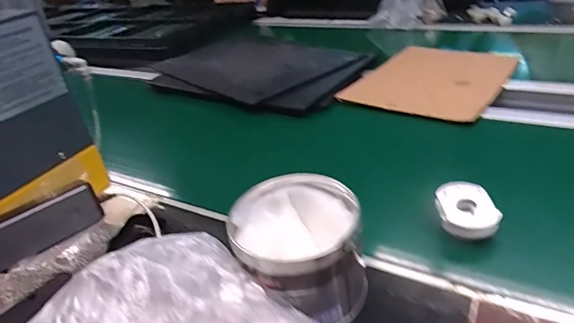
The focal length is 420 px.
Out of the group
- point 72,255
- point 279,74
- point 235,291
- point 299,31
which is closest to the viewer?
point 235,291

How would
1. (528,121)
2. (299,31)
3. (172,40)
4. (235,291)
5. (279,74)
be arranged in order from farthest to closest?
(299,31)
(172,40)
(279,74)
(528,121)
(235,291)

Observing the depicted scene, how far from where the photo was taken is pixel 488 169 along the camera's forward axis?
77.5 cm

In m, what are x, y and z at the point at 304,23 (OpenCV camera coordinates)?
(0.064, -0.513, 1.549)

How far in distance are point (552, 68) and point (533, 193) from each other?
3.562ft

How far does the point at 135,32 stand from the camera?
4.953 ft

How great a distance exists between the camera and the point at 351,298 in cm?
42.8

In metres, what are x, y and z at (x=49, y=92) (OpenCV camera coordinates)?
(-0.302, -0.088, 0.547)

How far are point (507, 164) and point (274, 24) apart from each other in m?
1.145

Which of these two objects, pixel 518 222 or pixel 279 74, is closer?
pixel 518 222

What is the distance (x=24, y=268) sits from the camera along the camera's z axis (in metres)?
0.468

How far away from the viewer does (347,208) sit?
444mm

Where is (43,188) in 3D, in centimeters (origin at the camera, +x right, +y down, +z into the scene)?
(-31.0, 3.3, 55.3)

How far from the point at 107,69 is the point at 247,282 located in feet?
3.630

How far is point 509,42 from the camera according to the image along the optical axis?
5.145ft

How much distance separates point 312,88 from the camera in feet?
2.890

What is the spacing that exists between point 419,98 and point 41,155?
63.7cm

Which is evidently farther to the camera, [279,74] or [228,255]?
[279,74]

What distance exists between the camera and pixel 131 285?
1.130 feet

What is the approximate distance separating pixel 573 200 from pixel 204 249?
67.9 centimetres

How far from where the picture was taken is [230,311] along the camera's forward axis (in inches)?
12.99

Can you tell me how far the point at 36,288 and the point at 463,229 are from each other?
1.539 ft

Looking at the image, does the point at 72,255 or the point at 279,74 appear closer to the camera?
the point at 72,255
